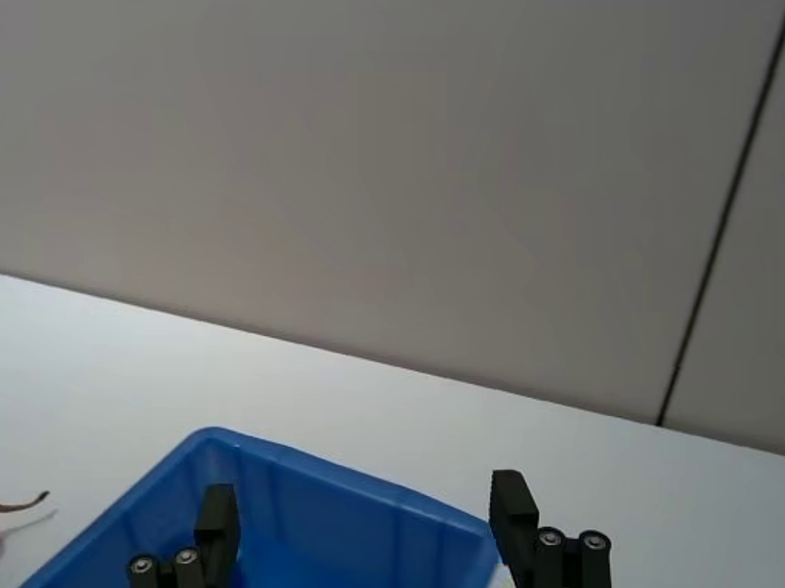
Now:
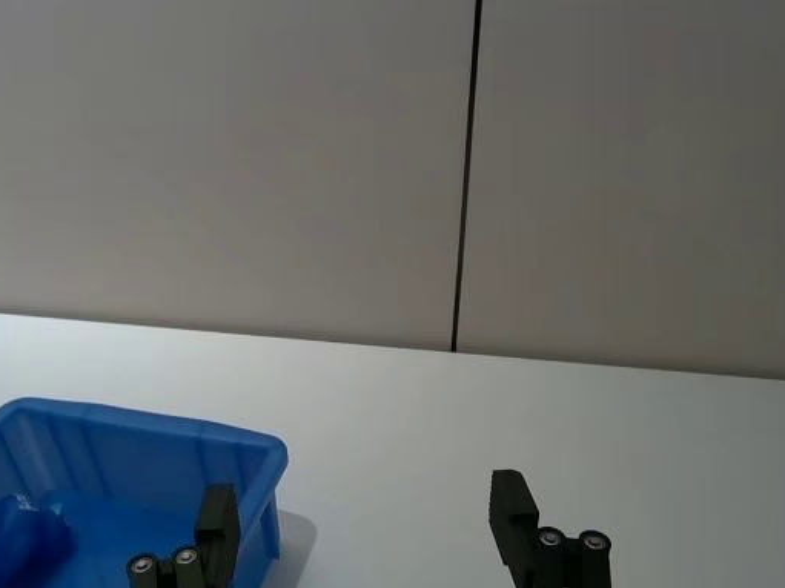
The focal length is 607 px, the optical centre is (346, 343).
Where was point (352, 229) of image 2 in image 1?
[565, 279]
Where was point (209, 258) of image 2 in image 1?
[397, 291]
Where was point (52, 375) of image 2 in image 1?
[226, 393]
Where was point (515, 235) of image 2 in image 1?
[770, 308]
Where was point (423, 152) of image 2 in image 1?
[670, 202]
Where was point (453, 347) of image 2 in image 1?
[660, 421]
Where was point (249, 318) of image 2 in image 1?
[428, 358]
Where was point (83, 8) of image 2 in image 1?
[311, 25]
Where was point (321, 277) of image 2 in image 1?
[519, 325]
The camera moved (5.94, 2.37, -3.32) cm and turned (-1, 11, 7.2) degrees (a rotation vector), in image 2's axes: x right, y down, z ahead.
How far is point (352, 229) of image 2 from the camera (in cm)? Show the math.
Match in image 1: (565, 279)
Lens distortion: small
Corrected for the turn = (565, 279) rotated by (1, -11, -7.2) degrees = (431, 253)
Shift in x = 431 - 352 = 79 px
Pixels from centre = 431 - 346 = 85 px
Depth = (focal length · move right - pixels from centre · move ahead) / shift = (607 · 5.94 - 85 · (-3.32)) / 79 = (3605.58 - (-282.2)) / 79 = 3887.78 / 79 = 49.2 cm
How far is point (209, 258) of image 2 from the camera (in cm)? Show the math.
Match in image 1: (397, 291)
Lens distortion: small
Corrected for the turn = (397, 291) rotated by (1, -11, -7.2) degrees = (273, 281)
Shift in x = 273 - 209 = 64 px
Pixels from centre = 273 - 346 = -73 px
Depth = (focal length · move right - pixels from centre · move ahead) / shift = (607 · 5.94 - (-73) · (-3.32)) / 64 = (3605.58 - 242.36) / 64 = 3363.22 / 64 = 52.6 cm
